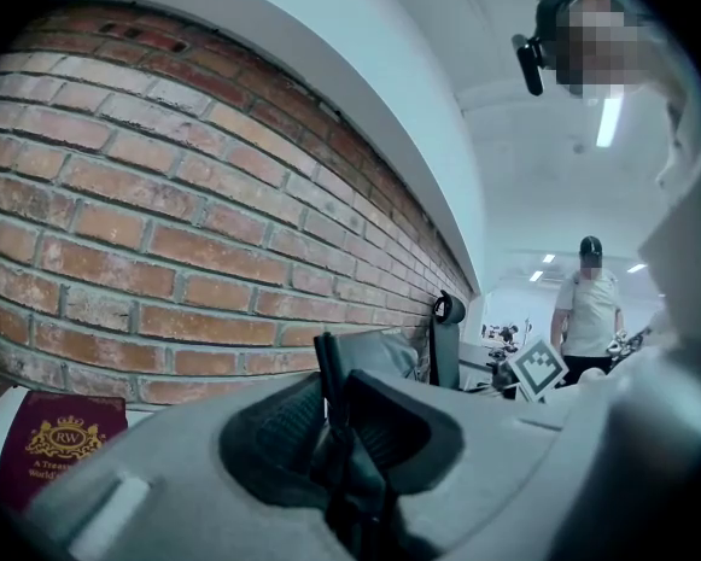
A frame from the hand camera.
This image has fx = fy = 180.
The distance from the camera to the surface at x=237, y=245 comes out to 263 mm.
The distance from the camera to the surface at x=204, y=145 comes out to 199 mm.
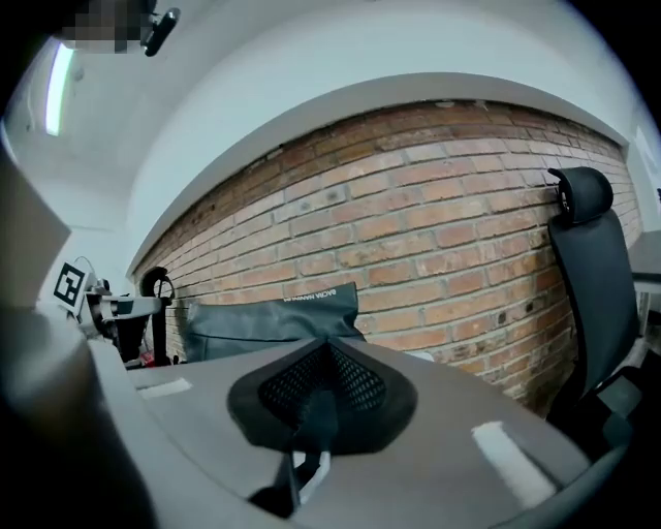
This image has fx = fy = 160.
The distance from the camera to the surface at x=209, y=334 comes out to 197 mm.
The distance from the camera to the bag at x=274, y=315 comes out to 221 mm.
